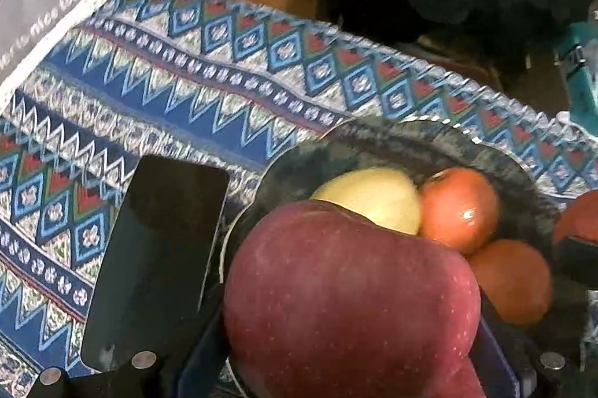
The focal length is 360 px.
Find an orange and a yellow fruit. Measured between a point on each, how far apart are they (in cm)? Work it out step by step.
Orange: at (513, 275), depth ≈ 20.0 cm
Yellow fruit: at (381, 194), depth ≈ 19.8 cm
Gap across the image ≈ 9.8 cm
Depth gap = 20.0 − 19.8 = 0.2 cm
Straight-line distance = √(gap across the image² + depth gap²) = √(9.8² + 0.2²) = 9.8 cm
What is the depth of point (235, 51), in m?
0.28
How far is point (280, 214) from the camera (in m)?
0.09
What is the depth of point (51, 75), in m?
0.22
